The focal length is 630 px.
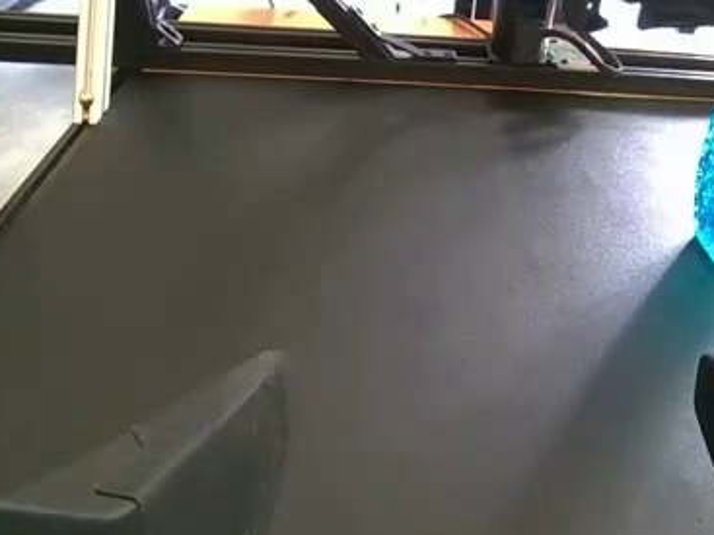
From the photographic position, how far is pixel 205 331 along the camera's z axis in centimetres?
36.5

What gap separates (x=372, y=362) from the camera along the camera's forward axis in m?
0.34

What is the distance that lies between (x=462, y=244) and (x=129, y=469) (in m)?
0.36

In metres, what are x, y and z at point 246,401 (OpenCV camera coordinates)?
(-0.014, 0.018, 0.087)

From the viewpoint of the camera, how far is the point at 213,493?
0.258 feet

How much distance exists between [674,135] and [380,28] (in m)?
0.31

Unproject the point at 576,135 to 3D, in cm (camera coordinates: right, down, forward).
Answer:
(19.4, -11.7, 53.7)

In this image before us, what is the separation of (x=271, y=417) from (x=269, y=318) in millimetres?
277

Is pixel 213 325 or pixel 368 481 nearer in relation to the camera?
pixel 368 481

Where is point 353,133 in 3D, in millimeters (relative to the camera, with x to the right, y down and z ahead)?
(-1, -111, 535)

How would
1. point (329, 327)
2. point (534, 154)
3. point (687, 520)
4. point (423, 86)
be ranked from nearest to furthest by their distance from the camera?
1. point (687, 520)
2. point (329, 327)
3. point (534, 154)
4. point (423, 86)

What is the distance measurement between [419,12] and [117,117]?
345 millimetres

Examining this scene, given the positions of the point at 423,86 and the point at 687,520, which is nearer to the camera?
the point at 687,520

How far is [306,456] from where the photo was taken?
11.84 inches

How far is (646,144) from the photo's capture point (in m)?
0.53

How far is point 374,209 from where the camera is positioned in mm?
452

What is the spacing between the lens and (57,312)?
0.38 metres

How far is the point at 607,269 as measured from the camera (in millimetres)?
399

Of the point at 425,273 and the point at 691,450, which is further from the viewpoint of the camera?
the point at 425,273

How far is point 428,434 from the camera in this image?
0.31m

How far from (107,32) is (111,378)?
34.5cm

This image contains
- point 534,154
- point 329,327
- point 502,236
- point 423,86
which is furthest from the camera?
point 423,86

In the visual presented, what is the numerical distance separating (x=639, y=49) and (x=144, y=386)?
1.921 feet
